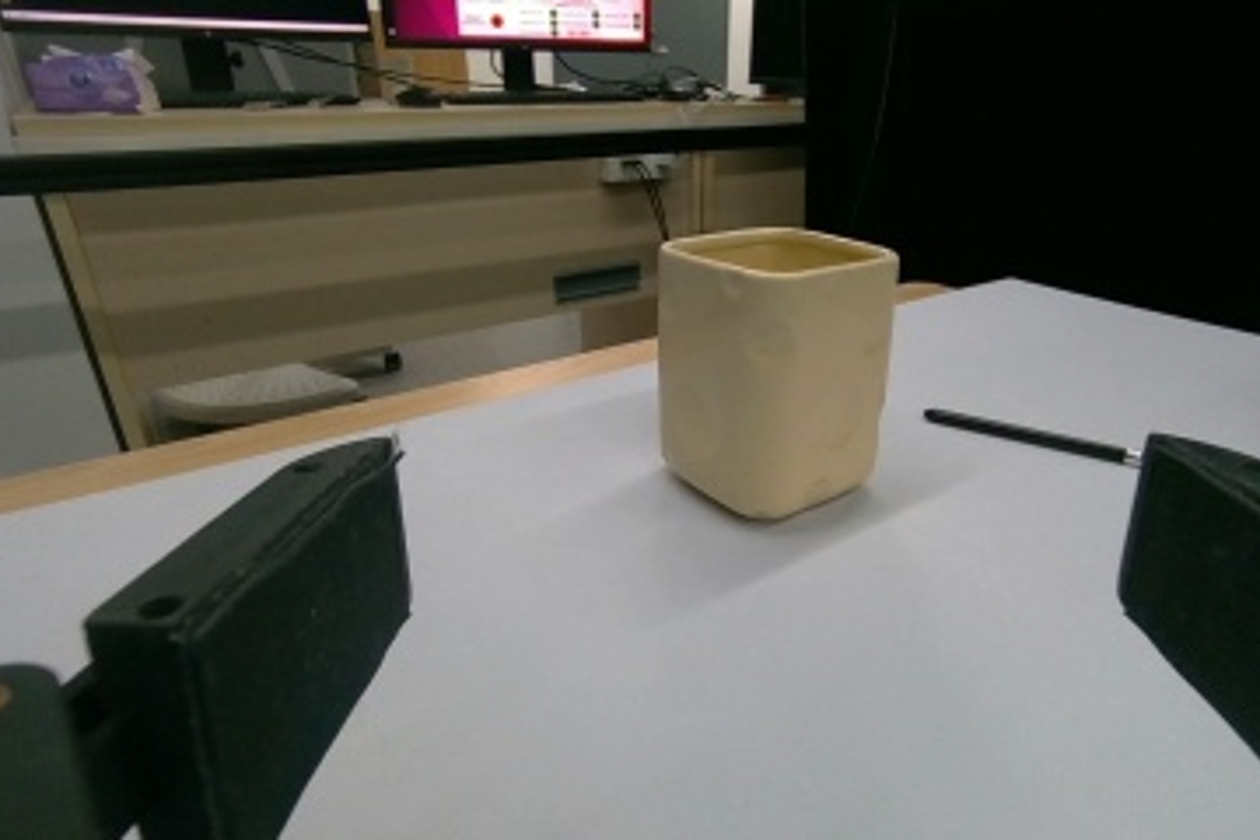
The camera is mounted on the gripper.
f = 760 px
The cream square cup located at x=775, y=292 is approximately 9.8cm in width.
